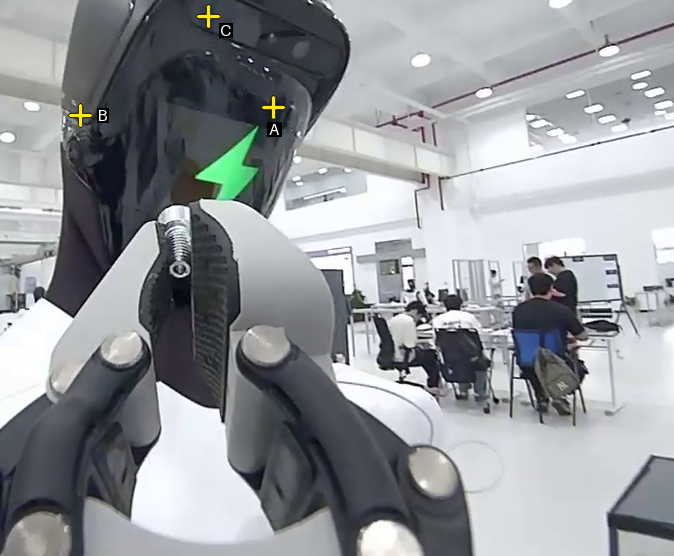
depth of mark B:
26 cm
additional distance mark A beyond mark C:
5 cm
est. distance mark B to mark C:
11 cm
